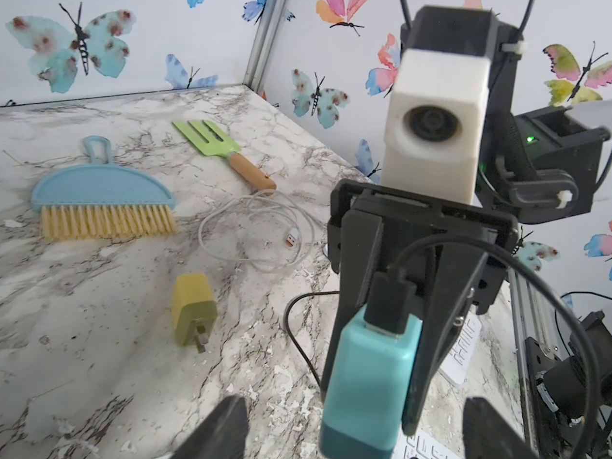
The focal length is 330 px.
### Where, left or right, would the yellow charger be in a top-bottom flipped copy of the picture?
Left.

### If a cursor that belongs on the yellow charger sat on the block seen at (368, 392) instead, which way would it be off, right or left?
Right.

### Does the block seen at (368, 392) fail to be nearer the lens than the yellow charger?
No.

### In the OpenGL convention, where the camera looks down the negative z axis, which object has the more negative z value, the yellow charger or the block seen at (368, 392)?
The yellow charger.

